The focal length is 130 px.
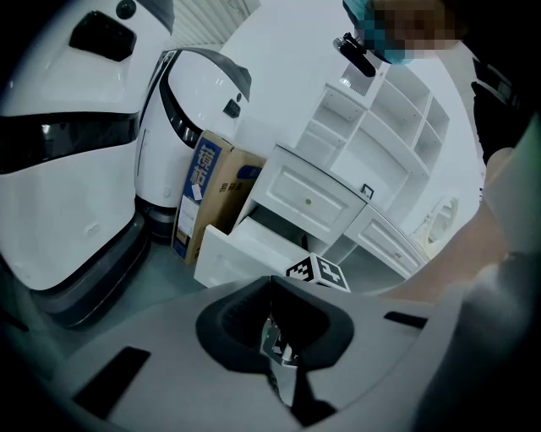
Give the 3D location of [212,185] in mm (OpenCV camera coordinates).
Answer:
(-213, -107, 440)

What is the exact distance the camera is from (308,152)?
3.156 feet

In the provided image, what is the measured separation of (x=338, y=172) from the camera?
0.967 metres

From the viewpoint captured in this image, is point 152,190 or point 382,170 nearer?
point 152,190

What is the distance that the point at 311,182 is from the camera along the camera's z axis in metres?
0.438

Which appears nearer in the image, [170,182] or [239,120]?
[170,182]

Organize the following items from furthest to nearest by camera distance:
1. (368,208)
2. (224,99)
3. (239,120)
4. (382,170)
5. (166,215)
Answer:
1. (382,170)
2. (239,120)
3. (166,215)
4. (224,99)
5. (368,208)

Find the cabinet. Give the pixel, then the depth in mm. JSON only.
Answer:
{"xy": [308, 199], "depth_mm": 453}

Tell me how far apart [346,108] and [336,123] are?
16.4cm

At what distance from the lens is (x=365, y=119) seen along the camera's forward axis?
65.2cm

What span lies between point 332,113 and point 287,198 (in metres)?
0.925

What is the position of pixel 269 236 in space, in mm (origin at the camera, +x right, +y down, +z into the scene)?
(-6, 102, 569)

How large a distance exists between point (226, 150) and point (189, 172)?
19.2 centimetres

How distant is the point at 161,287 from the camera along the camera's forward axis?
51.2 cm

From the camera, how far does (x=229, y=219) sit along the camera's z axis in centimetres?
75.6

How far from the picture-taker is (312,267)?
0.183 meters

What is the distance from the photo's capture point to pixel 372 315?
4.2 cm

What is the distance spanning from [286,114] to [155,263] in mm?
1415
